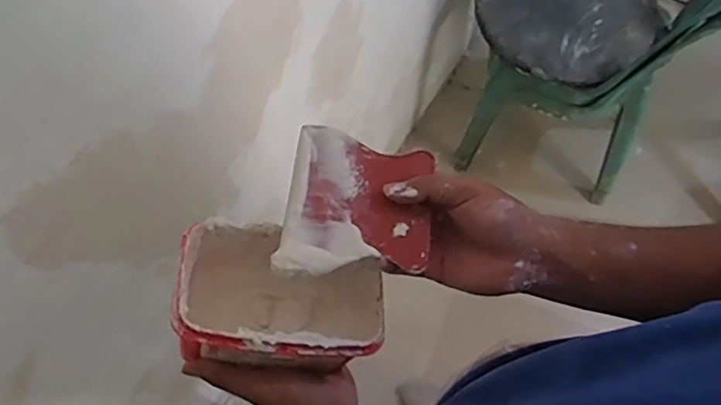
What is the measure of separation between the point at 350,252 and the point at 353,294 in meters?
0.082

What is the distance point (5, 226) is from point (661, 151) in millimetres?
1756

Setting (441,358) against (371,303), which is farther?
(441,358)

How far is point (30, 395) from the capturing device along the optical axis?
77.5 centimetres

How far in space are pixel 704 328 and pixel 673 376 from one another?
0.030 m

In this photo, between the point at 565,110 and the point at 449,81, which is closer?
the point at 565,110

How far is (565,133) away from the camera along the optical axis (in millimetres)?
1812

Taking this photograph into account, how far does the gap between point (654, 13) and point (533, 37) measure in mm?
312

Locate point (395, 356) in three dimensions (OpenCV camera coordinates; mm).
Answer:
(88, 387, 1504)

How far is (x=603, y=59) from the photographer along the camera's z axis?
1.296 m

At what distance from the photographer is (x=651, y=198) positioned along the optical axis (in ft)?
5.869

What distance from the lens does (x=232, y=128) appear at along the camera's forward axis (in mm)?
870

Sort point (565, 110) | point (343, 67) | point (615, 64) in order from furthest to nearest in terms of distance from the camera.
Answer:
point (565, 110)
point (615, 64)
point (343, 67)

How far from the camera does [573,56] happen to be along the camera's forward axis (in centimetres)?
127.2

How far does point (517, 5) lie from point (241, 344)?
1135mm

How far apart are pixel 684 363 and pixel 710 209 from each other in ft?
5.529

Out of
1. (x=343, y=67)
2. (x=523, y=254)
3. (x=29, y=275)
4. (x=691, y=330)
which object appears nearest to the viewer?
(x=691, y=330)

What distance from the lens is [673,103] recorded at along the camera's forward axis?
1848 millimetres

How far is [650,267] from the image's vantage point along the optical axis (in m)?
0.426

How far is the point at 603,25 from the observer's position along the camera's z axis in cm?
130.4

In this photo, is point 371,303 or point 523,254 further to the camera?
point 371,303

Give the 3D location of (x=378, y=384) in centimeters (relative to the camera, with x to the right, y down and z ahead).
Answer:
(4.5, 45.4, 149.6)

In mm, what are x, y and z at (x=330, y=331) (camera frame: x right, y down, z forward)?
(-24, 105, 488)
